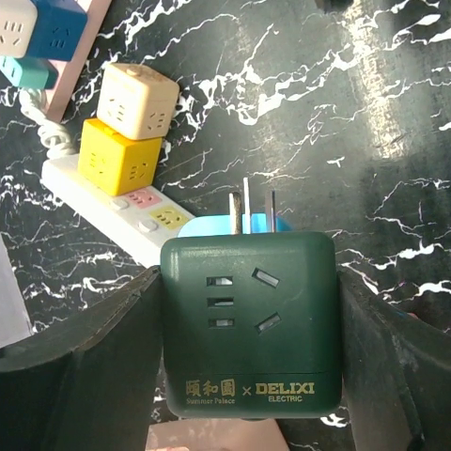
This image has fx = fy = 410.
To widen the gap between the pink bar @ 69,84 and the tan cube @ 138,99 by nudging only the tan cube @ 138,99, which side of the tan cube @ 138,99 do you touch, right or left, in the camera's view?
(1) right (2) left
(2)
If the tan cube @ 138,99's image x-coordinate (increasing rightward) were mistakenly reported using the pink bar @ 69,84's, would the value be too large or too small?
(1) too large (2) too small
(2)
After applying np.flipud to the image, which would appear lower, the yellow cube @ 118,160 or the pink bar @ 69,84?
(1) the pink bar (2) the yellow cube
(1)
